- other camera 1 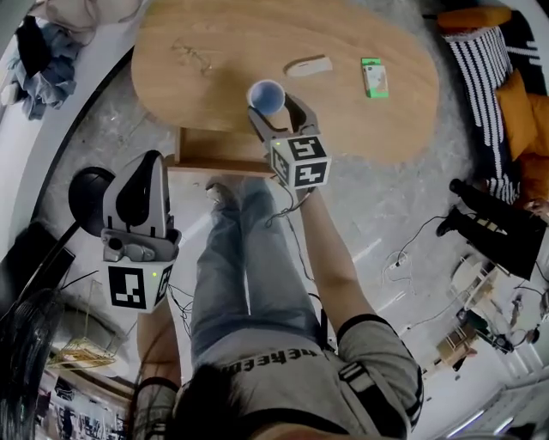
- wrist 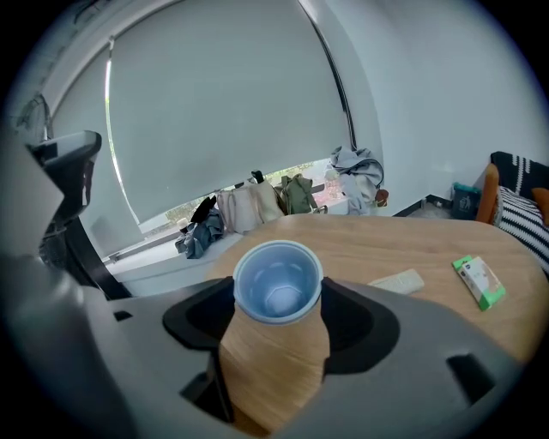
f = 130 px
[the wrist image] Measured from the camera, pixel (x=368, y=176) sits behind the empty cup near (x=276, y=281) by 20.3 inches.
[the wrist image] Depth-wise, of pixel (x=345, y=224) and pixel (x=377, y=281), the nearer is pixel (x=377, y=281).
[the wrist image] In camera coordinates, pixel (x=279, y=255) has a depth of 4.1 inches.
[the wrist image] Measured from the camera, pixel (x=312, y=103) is 27.0 inches away.
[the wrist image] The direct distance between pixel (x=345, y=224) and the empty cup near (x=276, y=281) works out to 14.2 inches.
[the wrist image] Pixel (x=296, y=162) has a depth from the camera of 32.6 inches.
